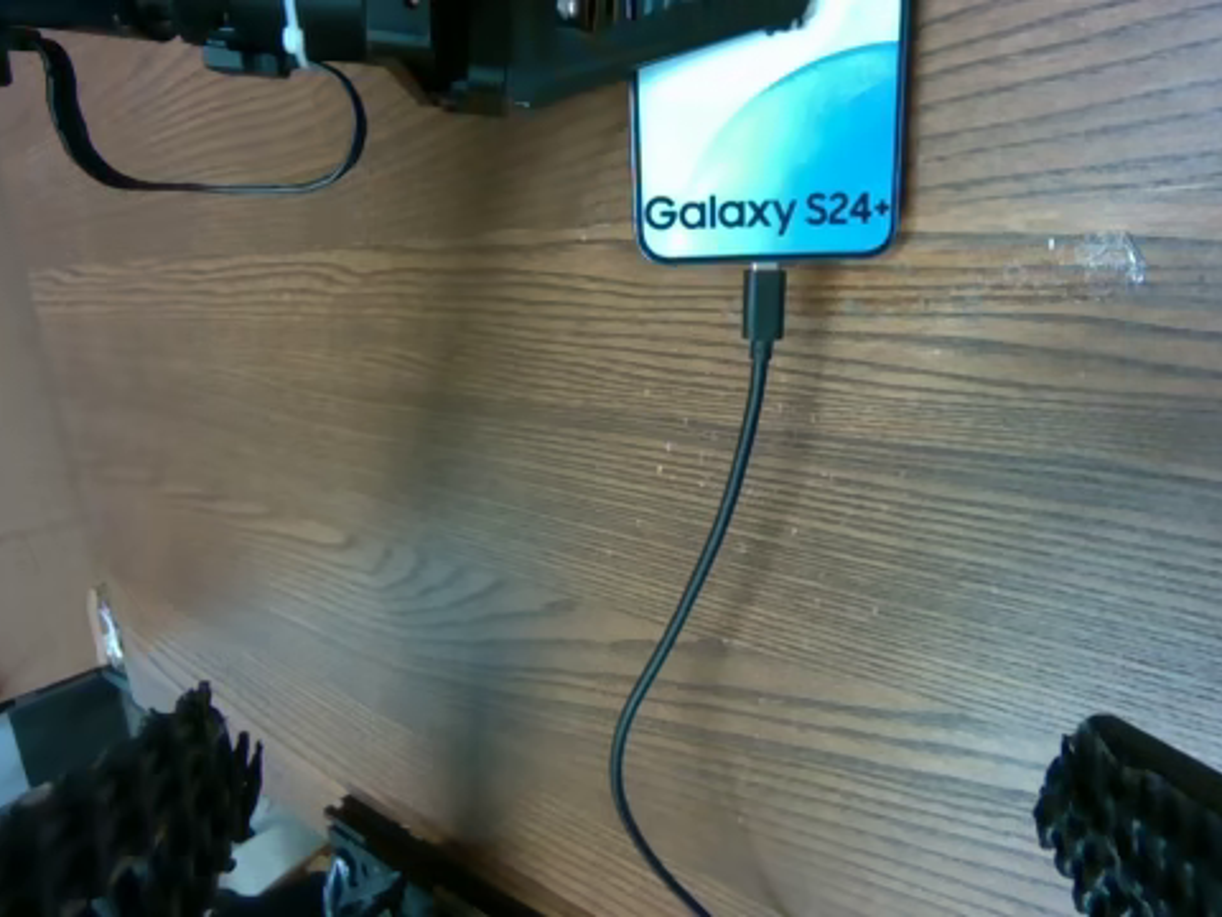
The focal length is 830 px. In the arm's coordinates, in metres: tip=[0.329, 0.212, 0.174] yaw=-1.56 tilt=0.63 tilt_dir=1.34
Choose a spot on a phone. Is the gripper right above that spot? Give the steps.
Phone: at (765, 113)
Going straight down, the gripper lands at: (1045, 430)
Offset right in the image ≈ -0.078 m
Offset up in the image ≈ 0.087 m
Image right, in the arm's axes = (cos(yaw), sin(yaw)) = (cos(-1.56), sin(-1.56)) = (0.011, -1.000)
Image up, in the arm's axes = (-sin(yaw), cos(yaw)) = (1.000, 0.011)
Move = offset right × image right + offset up × image up = -0.078 × (0.011, -1.000) + 0.087 × (1.000, 0.011) = (0.086, 0.079) m
New position = tip + move = (0.329, 0.212) + (0.086, 0.079) = (0.415, 0.291) m
Distance to move = √(0.086² + 0.079²) = 0.117 m
Lined up (within 0.02 m)? 0.117 ≥ 0.02, so no
